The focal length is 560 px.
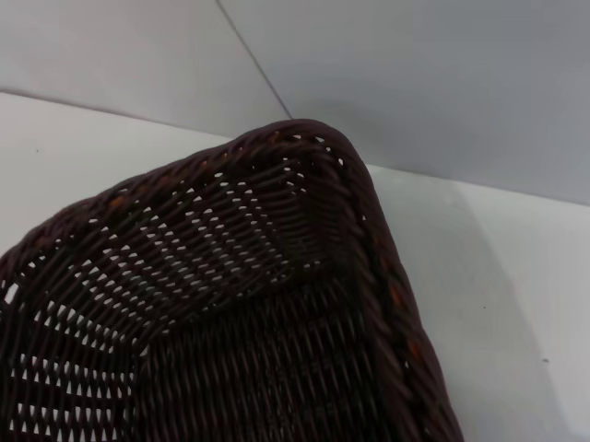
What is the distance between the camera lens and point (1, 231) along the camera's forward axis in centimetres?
46.8

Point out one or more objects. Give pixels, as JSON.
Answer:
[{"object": "basket", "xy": [231, 304]}]
